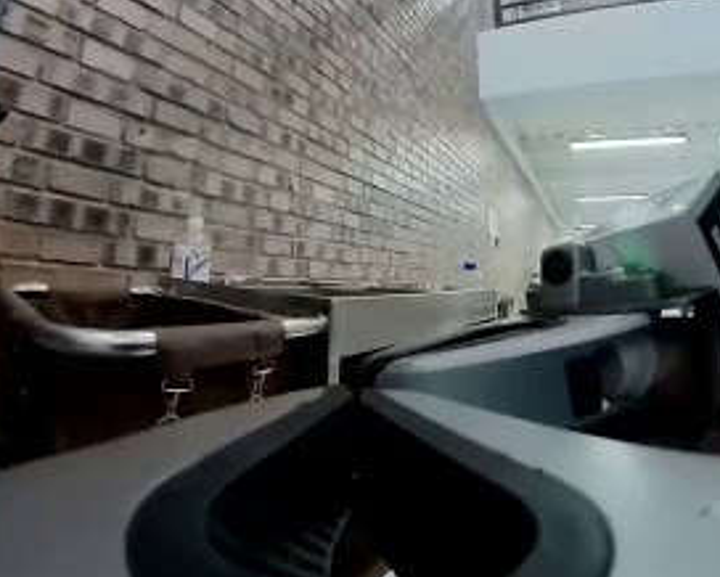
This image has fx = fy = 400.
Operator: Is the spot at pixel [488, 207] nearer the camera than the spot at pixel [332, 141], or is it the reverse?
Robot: The spot at pixel [332, 141].
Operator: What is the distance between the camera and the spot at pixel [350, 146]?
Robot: About 1.36 m.
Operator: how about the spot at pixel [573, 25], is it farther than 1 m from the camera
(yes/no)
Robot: Yes.
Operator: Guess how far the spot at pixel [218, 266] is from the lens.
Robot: About 0.92 m.
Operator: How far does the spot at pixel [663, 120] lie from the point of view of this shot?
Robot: About 2.93 m.
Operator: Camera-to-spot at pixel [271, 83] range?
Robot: About 0.99 m.
